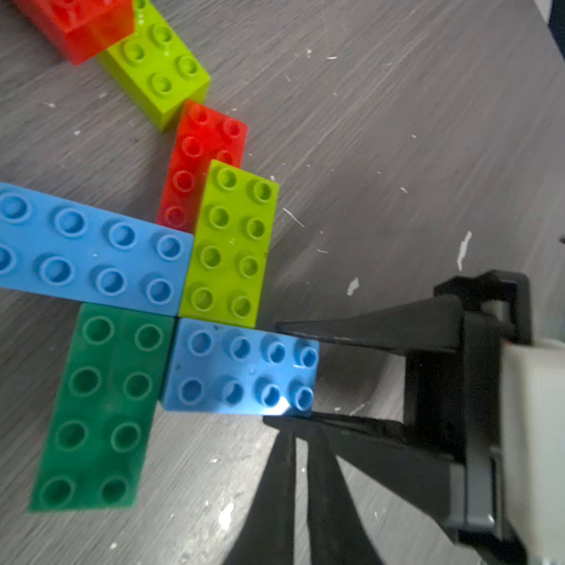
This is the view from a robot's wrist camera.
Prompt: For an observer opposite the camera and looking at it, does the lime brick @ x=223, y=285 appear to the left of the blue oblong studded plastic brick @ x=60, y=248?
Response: yes

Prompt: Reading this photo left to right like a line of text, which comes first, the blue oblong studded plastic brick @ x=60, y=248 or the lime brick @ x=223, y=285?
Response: the blue oblong studded plastic brick

